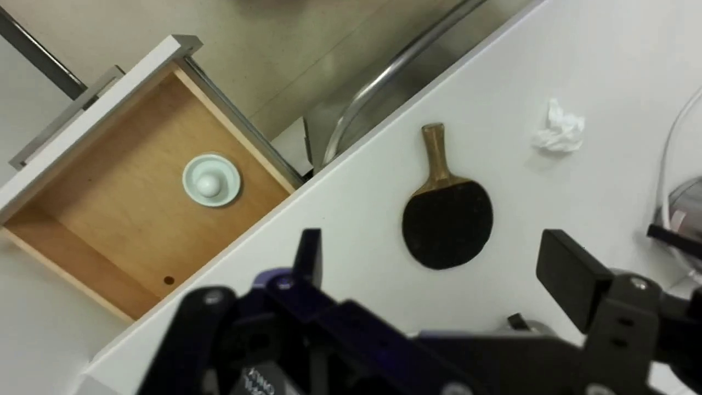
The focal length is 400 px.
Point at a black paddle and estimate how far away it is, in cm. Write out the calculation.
Pixel: (447, 224)
Edge pixels: (415, 191), (492, 207)
Size in pixels = √((492 − 415)² + (207 − 191)²) = 79 px
True size ≈ 12.8 cm
Distance from the camera = focal length × true size / size in pixels = 400 × 12.8 / 79 = 64.8 cm
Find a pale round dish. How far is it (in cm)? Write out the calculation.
Pixel: (232, 183)
Edge pixels: (191, 160), (232, 201)
Size in pixels = √((232 − 191)² + (201 − 160)²) = 58 px
True size ≈ 10.3 cm
Distance from the camera = focal length × true size / size in pixels = 400 × 10.3 / 58 = 71.0 cm
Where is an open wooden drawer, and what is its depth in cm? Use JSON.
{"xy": [121, 187], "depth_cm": 71.8}
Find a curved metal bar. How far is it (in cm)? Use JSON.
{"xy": [384, 77], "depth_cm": 68.5}
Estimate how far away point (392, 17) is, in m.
1.53
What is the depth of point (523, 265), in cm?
70.5
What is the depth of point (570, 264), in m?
0.14
